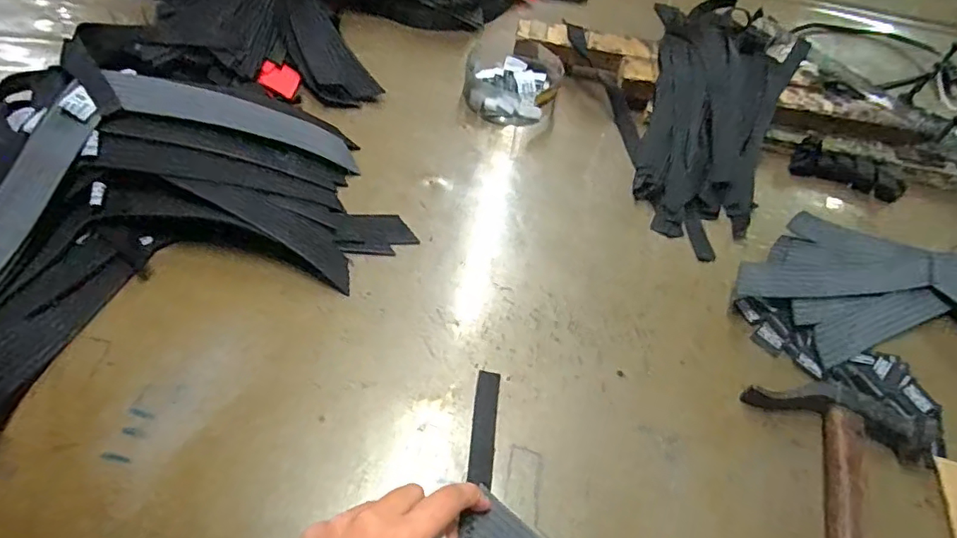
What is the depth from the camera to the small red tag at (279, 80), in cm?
55.4
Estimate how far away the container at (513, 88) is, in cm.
58.6
